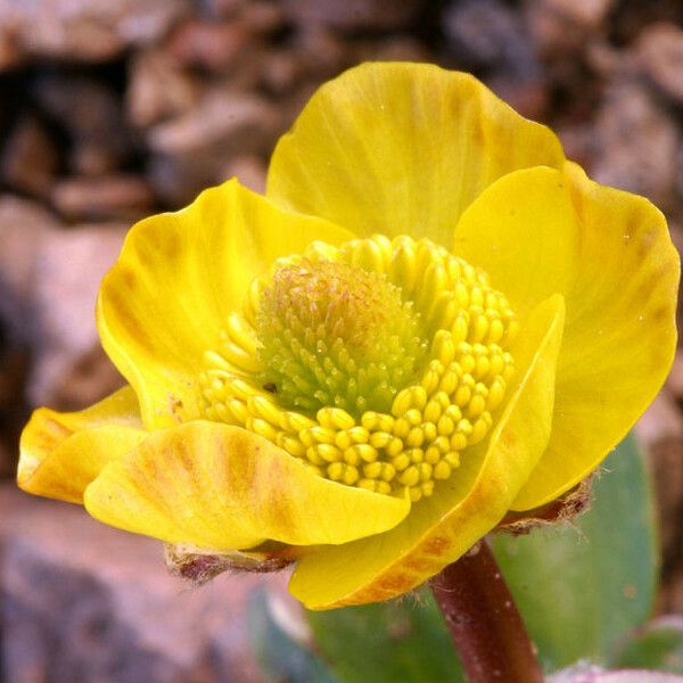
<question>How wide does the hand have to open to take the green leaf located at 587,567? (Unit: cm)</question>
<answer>1.4</answer>
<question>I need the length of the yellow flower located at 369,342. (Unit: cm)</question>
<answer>3.2</answer>
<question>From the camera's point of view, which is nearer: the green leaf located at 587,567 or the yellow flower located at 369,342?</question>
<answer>yellow flower</answer>
